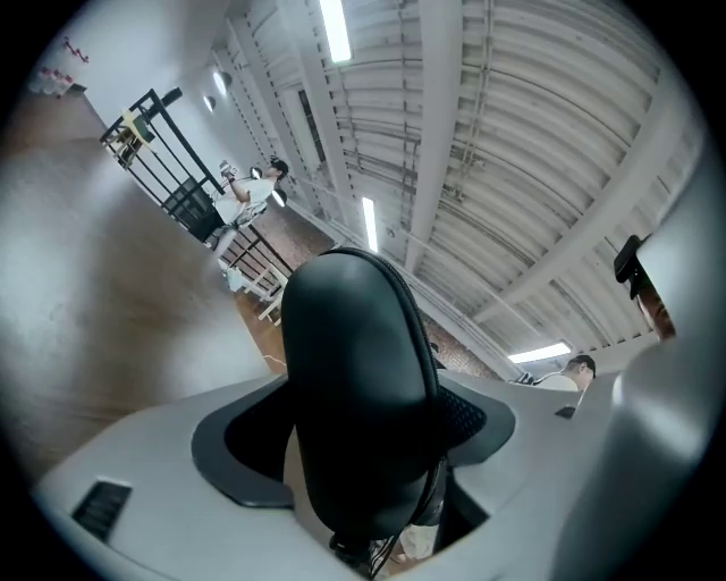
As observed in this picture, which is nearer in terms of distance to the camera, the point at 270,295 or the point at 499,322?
the point at 499,322

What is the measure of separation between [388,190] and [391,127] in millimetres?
987

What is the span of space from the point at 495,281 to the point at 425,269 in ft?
4.419

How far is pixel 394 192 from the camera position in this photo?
8.246ft

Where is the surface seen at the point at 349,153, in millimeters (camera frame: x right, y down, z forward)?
(-152, -2222, 2494)

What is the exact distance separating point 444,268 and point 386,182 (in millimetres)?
1767

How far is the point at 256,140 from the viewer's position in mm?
3963

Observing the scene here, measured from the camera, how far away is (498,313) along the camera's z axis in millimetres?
2327

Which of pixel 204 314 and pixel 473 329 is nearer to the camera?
pixel 204 314

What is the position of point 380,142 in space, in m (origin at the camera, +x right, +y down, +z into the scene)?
(0.298, -1.965, 1.959)

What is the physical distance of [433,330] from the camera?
3214mm

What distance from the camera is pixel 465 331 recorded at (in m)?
3.048

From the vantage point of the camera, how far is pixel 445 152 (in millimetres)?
1370

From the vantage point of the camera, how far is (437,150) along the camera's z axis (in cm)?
129.4

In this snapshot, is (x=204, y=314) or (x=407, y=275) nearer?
(x=204, y=314)

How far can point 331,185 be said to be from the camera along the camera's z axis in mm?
3414

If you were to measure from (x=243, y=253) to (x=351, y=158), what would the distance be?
97.76 inches
